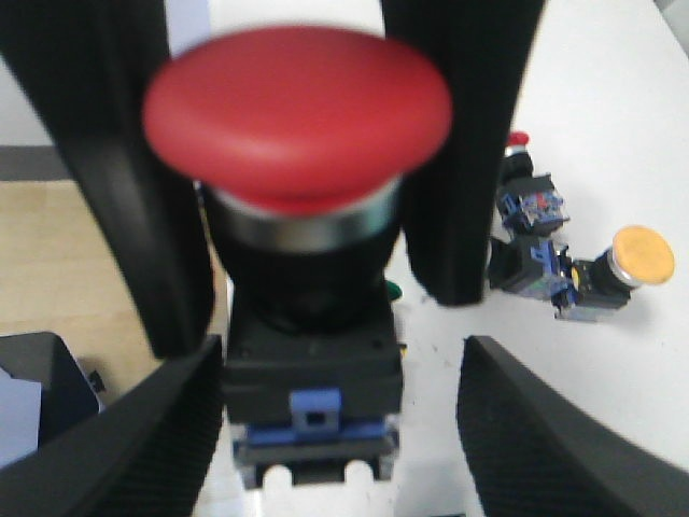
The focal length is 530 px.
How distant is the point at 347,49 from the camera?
71mm

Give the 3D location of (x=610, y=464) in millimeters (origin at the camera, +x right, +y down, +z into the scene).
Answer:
(35, 28, 69)

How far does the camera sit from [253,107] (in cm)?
6.3

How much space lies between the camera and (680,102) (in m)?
0.47

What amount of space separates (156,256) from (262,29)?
0.114 feet

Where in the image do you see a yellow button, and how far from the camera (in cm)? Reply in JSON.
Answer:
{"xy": [642, 254], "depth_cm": 32.7}

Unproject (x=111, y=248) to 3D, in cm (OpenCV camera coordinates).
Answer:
(-3.3, 0.0, 7.6)

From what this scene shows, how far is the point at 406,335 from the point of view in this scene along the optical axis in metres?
0.36

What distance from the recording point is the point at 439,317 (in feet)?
1.21

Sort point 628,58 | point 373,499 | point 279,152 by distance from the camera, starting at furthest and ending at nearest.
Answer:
point 628,58 → point 373,499 → point 279,152

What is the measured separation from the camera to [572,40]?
1.591ft

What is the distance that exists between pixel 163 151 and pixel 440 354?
31.3 cm

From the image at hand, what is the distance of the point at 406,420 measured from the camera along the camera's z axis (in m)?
0.33

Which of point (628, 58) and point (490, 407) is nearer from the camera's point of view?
point (490, 407)

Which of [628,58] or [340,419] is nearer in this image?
[340,419]

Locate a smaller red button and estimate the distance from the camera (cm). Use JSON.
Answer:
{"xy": [520, 141], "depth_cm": 37.6}

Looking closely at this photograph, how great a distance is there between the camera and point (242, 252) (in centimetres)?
7.8

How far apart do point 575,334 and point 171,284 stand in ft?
1.19

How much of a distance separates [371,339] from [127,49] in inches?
2.37
